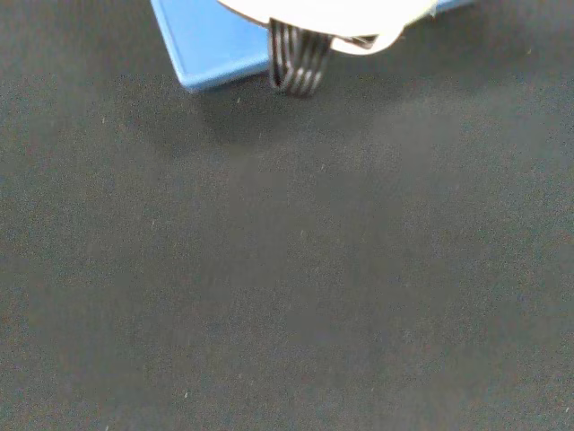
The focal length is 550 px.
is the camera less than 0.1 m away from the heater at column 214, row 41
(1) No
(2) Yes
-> (1)
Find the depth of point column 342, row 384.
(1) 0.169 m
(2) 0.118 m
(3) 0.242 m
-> (3)
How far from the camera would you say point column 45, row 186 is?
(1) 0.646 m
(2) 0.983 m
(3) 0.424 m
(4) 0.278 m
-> (4)
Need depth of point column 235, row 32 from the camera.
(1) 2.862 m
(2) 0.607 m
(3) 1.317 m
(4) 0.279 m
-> (4)
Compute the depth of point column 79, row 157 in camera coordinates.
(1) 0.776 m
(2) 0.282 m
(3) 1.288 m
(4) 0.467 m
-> (2)
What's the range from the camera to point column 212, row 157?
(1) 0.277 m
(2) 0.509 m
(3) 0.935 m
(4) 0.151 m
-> (1)
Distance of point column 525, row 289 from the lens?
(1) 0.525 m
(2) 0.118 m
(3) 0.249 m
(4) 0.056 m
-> (3)
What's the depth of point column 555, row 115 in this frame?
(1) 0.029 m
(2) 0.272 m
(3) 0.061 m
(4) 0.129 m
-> (2)
